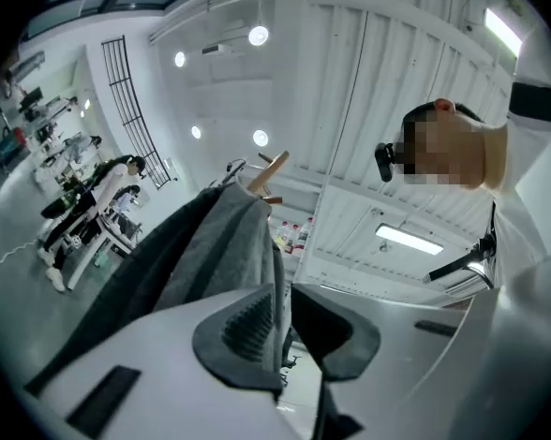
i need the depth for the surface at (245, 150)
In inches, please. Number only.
86.4
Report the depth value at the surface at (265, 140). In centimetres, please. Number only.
188.4
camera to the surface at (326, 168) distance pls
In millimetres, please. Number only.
1819
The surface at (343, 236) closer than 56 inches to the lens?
Nope
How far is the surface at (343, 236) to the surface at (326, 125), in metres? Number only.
2.149
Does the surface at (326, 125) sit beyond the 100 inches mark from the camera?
Nope
